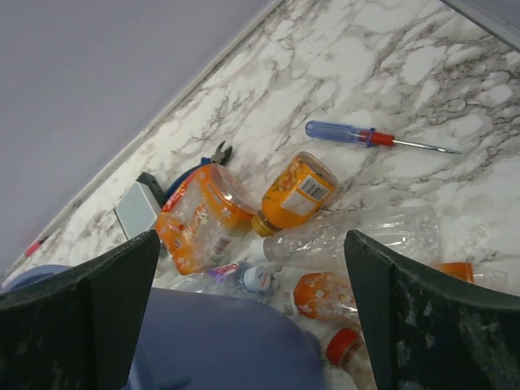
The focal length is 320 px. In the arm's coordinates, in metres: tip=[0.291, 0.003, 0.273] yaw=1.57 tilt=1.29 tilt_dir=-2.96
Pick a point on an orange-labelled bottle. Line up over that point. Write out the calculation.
Orange-labelled bottle: at (305, 184)
Going straight down, the gripper lands at: (382, 284)
Offset right in the picture: about -0.055 m
Offset up in the picture: about 0.110 m
Picture right, in the arm's axes = (cos(yaw), sin(yaw)) = (cos(1.57), sin(1.57)) = (0.001, 1.000)
Picture up, in the arm's axes = (-sin(yaw), cos(yaw)) = (-1.000, 0.001)
Move = offset right * picture right + offset up * picture up = -0.055 * (0.001, 1.000) + 0.110 * (-1.000, 0.001) = (-0.110, -0.055) m
Goal = tip + move = (0.291, 0.003) + (-0.110, -0.055) = (0.181, -0.052) m
Distance to move = sqrt((-0.110)^2 + (-0.055)^2) = 0.123 m
Lined up to begin with (within 0.02 m)? 0.123 >= 0.02, so no
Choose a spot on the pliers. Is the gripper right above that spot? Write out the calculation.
Pliers: at (221, 156)
Going straight down, the gripper lands at: (382, 284)
Offset right in the picture: about -0.215 m
Offset up in the picture: about 0.211 m
Picture right, in the arm's axes = (cos(yaw), sin(yaw)) = (cos(1.57), sin(1.57)) = (0.001, 1.000)
Picture up, in the arm's axes = (-sin(yaw), cos(yaw)) = (-1.000, 0.001)
Move = offset right * picture right + offset up * picture up = -0.215 * (0.001, 1.000) + 0.211 * (-1.000, 0.001) = (-0.211, -0.215) m
Goal = tip + move = (0.291, 0.003) + (-0.211, -0.215) = (0.080, -0.212) m
Distance to move = sqrt((-0.211)^2 + (-0.215)^2) = 0.301 m
Lined up (within 0.02 m)? 0.301 >= 0.02, so no
